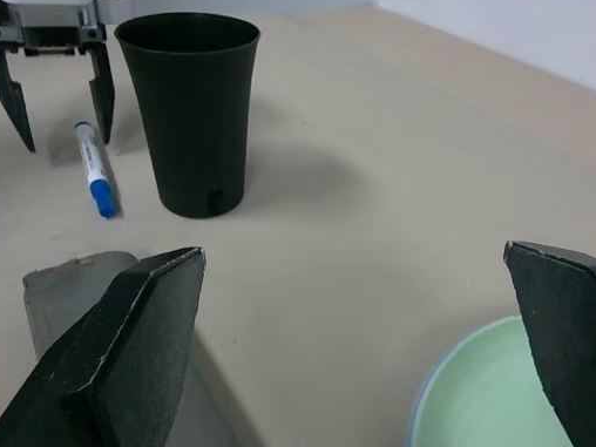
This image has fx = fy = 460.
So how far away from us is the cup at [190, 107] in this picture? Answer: 9.6 inches
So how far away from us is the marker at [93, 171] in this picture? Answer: 12.3 inches
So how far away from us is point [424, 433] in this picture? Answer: 7.0 inches
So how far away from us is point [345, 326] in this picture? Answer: 9.4 inches
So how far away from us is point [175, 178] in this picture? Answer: 11.0 inches
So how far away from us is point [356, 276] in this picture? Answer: 10.6 inches
